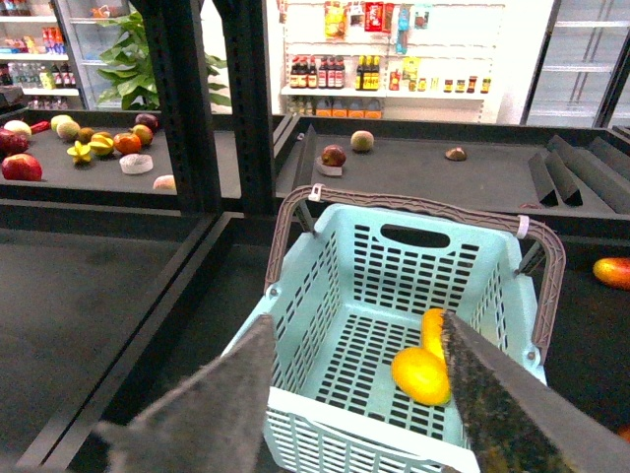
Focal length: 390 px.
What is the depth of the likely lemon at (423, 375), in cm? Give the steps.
Real span ≈ 6.3 cm
Edge pixels: (408, 396), (437, 358)
Span in the image = sqrt((437 - 408)^2 + (396 - 358)^2) = 48 px
Depth = focal length * real span / span in the image = 390 * 6.3 / 48 = 51.2 cm
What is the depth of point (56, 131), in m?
1.680
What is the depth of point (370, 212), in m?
0.614
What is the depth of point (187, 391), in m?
0.066
